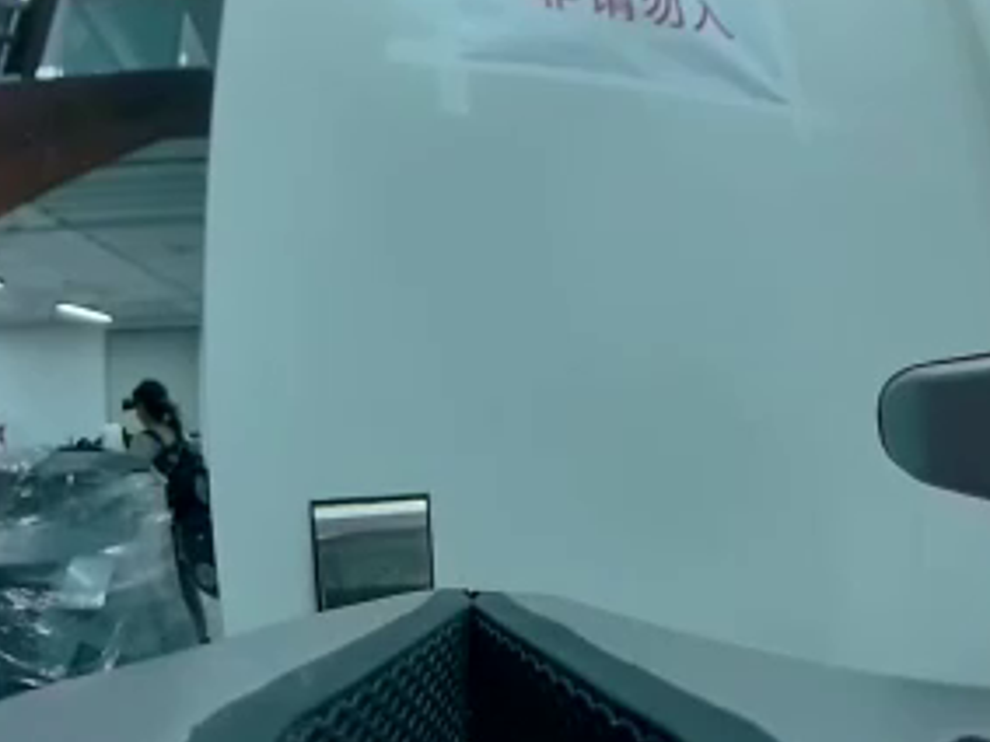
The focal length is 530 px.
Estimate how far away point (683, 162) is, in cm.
35.3
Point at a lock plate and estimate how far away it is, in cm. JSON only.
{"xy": [372, 551], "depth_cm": 28.4}
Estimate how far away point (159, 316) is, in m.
3.171
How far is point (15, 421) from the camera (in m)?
3.105
